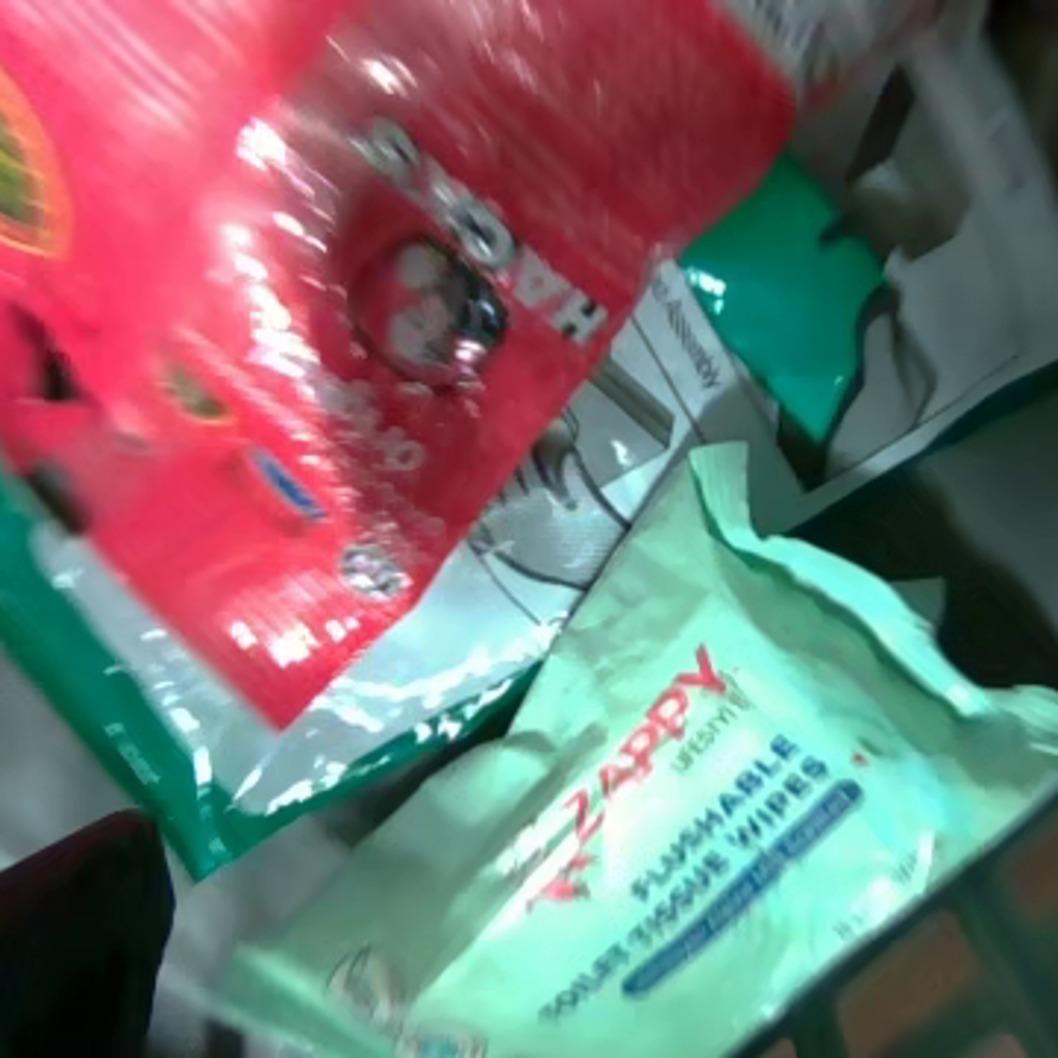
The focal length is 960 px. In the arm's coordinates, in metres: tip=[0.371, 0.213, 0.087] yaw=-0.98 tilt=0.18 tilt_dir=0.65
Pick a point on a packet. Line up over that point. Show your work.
Packet: at (756, 768)
Spot straight below the gripper: (612, 682)
Error right in the image ~ 0.021 m
Error up in the image ~ -0.010 m
Image right, in the arm's axes = (cos(yaw), sin(yaw)) = (cos(-0.98), sin(-0.98)) = (0.557, -0.830)
Image up, in the arm's axes = (-sin(yaw), cos(yaw)) = (0.830, 0.557)
Move = error right * image right + error up * image up = 0.021 * (0.557, -0.830) + (-0.010) * (0.830, 0.557) = (0.003, -0.023) m
Goal = tip + move = (0.371, 0.213) + (0.003, -0.023) = (0.374, 0.190) m
Length of the move = sqrt(0.003**2 + (-0.023)**2) = 0.023 m
Lined up to begin with (within 0.02 m)? 0.023 >= 0.02, so no
